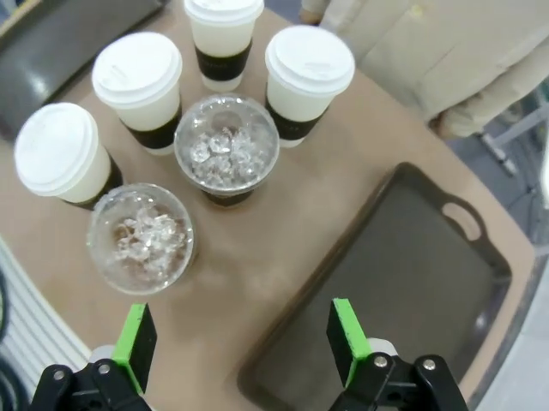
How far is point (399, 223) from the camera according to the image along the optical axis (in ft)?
1.39

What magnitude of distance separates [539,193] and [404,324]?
2.16 metres

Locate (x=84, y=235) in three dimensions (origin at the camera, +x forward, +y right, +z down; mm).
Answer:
(362, -255, 30)

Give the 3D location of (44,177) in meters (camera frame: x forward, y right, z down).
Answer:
(0.211, -0.196, -0.031)

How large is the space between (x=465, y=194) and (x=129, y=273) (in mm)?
502

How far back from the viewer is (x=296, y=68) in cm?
26.4

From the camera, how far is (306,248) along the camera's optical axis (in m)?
0.40

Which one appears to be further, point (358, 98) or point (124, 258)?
point (358, 98)

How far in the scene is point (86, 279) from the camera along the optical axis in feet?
1.15

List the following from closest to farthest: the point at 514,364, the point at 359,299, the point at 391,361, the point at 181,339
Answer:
the point at 391,361
the point at 181,339
the point at 359,299
the point at 514,364

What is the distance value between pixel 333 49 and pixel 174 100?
0.17 m

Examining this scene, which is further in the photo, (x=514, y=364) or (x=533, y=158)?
(x=533, y=158)

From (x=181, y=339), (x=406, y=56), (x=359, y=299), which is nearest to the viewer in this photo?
(x=181, y=339)

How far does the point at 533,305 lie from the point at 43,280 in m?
2.14

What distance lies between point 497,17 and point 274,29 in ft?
1.22

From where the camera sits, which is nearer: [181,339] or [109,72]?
[109,72]

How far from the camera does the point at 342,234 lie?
0.41 metres

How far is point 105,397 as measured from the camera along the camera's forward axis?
0.224 ft

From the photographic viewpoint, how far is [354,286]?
15.56 inches

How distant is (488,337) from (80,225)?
0.66 metres

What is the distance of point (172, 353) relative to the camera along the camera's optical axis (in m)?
0.35

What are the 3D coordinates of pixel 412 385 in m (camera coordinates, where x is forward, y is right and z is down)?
(0.081, 0.043, 0.055)

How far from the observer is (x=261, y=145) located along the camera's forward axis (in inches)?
9.90
